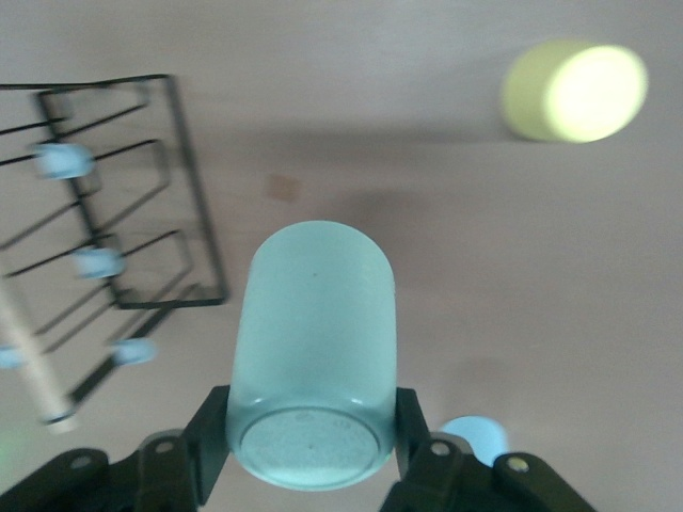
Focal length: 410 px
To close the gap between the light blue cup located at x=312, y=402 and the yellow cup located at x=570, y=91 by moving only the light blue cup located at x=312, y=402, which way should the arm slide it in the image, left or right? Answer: right
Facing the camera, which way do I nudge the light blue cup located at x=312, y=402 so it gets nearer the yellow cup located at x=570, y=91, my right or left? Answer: left
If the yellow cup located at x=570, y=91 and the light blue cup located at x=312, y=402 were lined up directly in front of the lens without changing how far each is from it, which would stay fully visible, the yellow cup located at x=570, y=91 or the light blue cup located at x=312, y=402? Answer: the light blue cup
